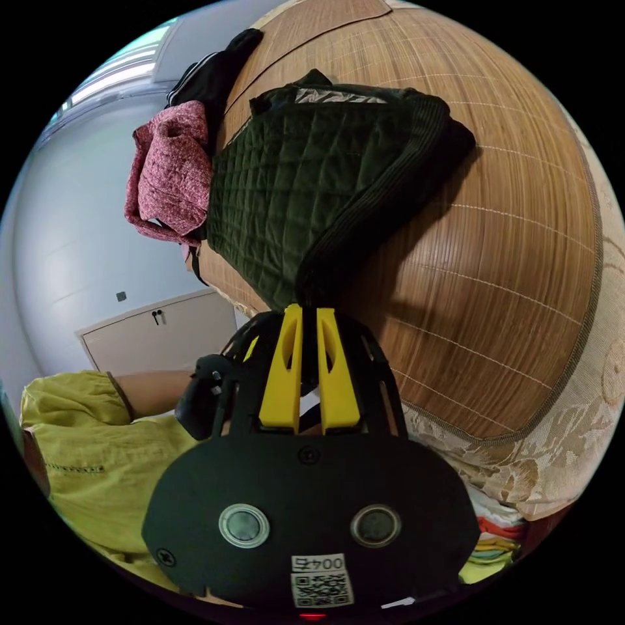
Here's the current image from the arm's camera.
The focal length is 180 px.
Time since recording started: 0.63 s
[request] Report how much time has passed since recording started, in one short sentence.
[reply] 0.63 s have passed since recording started.
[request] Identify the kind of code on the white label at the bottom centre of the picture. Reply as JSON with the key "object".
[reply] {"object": "QR code"}
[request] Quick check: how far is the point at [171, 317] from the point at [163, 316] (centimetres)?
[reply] 11.0cm.
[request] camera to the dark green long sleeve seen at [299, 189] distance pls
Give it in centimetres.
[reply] 21.5cm.
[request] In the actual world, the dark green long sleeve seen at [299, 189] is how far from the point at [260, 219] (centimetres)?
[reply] 11.5cm.
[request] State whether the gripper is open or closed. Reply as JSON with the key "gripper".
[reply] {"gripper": "closed"}
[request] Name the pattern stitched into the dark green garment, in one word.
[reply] Diamond
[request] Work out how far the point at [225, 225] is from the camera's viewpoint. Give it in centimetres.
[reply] 43.5cm.
